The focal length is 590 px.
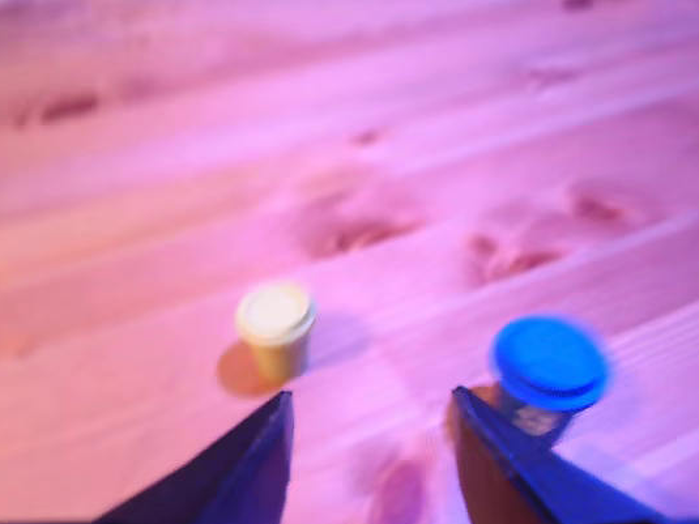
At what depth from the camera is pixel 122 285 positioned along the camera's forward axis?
0.893ft

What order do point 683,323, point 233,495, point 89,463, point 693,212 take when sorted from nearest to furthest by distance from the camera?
point 233,495 < point 89,463 < point 683,323 < point 693,212

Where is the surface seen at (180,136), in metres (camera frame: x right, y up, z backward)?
(-0.103, 0.077, -0.362)

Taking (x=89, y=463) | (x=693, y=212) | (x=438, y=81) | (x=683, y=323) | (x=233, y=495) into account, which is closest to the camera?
(x=233, y=495)

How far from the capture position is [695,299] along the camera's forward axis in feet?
0.864

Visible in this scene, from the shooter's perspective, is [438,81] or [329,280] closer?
[329,280]

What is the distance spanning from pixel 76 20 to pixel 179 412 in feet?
1.308

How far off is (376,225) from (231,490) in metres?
0.224

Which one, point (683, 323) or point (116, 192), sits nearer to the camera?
point (683, 323)

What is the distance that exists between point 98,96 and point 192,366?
0.244 m

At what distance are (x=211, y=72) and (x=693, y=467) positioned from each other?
369 millimetres

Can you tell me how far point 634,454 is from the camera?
0.210 m

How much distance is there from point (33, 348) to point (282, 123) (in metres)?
0.198

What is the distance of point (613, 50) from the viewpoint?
1.448ft

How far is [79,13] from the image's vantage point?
496mm

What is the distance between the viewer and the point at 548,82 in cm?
40.6

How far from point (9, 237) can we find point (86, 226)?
3.7 centimetres

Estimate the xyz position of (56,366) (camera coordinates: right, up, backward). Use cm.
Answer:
(-11.9, -4.3, -23.9)

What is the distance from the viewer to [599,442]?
214 mm

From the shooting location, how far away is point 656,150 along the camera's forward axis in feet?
1.140

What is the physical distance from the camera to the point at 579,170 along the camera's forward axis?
1.096ft

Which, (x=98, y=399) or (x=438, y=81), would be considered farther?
(x=438, y=81)

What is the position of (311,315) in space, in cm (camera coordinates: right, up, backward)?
(-1.4, -2.0, -21.9)
